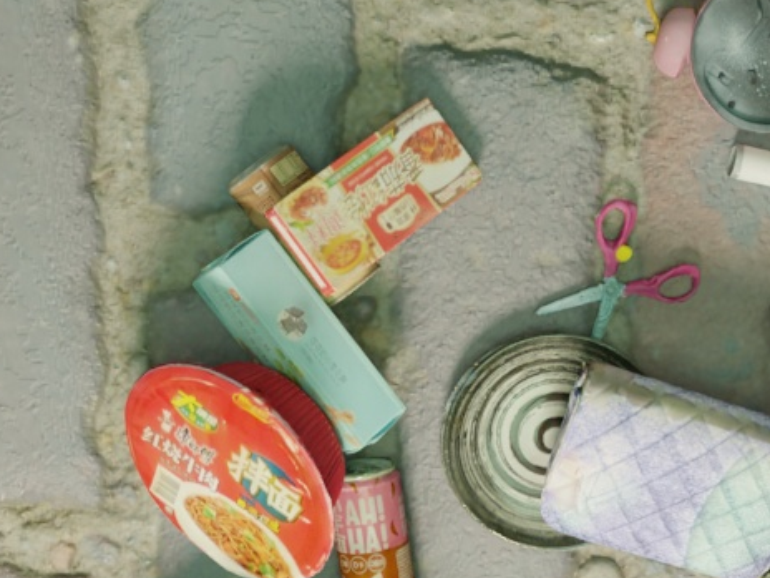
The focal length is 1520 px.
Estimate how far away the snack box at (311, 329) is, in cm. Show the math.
Edges: (224, 252), (375, 443)
Actual span across the view ≈ 18.2 cm
Apparent span = √((375 − 224)² + (443 − 252)²) = 243 px
Distance from the camera = focal length × actual span / apparent span = 1520 × 18.2 / 243 = 113.8 cm
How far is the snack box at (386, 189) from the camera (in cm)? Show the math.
Edges: (296, 261), (457, 137)
Actual span across the view ≈ 14.9 cm
Apparent span = √((457 − 296)² + (261 − 137)²) = 203 px
Distance from the camera = focal length × actual span / apparent span = 1520 × 14.9 / 203 = 111.6 cm
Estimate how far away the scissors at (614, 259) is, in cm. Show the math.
Edges: (619, 198), (545, 315)
Actual span across the view ≈ 10.8 cm
Apparent span = √((619 − 545)² + (315 − 198)²) = 138 px
Distance from the camera = focal length × actual span / apparent span = 1520 × 10.8 / 138 = 119.0 cm
